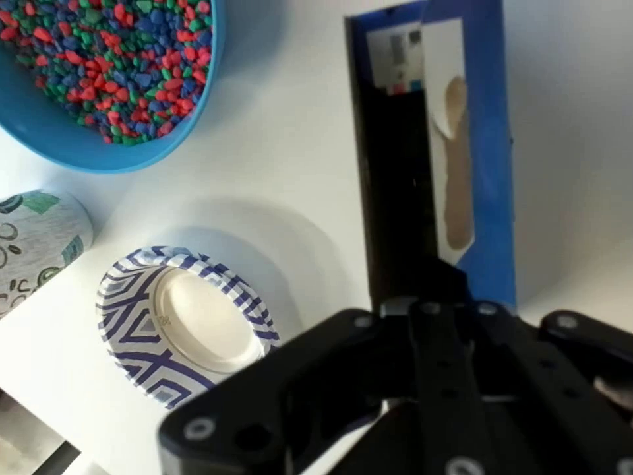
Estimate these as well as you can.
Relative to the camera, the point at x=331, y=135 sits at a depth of 30 centimetres.
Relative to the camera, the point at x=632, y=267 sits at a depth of 27 centimetres.
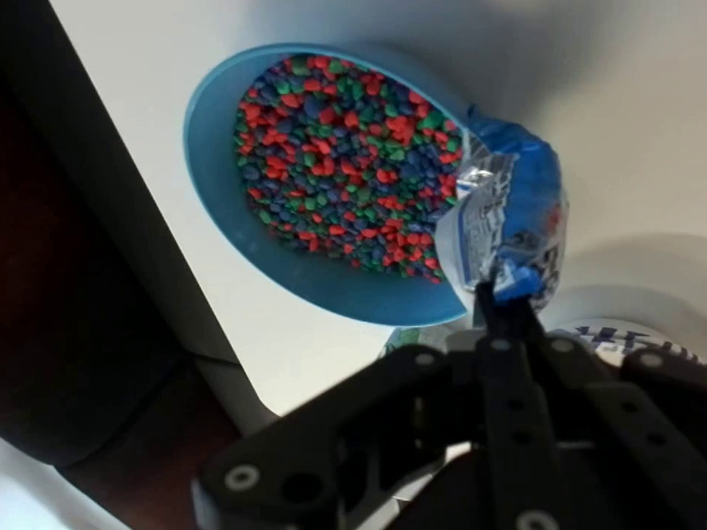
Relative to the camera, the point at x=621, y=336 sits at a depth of 30 centimetres.
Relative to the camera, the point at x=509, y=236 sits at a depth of 15 centimetres.
